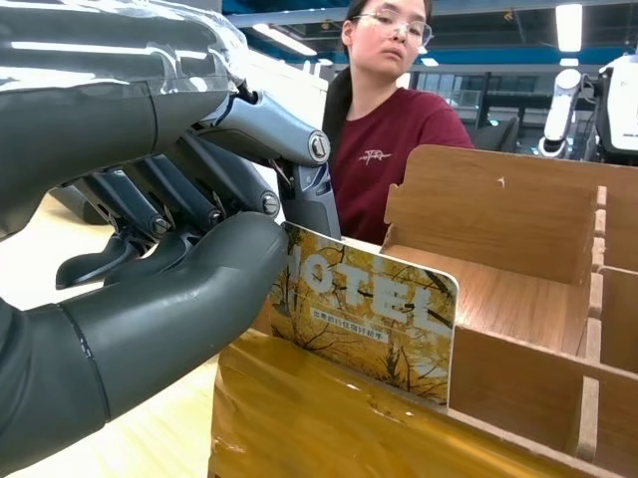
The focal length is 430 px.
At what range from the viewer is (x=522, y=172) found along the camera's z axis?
234mm

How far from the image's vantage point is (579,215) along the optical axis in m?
0.22

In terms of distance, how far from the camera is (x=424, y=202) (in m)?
0.26

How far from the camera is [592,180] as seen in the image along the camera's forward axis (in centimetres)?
21.9

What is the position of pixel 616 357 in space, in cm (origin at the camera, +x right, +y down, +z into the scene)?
(10.6, 4.2, 15.9)

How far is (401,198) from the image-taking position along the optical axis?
0.27 m

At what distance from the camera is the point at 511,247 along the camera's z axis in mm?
241

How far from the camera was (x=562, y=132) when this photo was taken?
73.20 inches

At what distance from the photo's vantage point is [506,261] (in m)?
0.24

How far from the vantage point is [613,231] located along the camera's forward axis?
217 mm
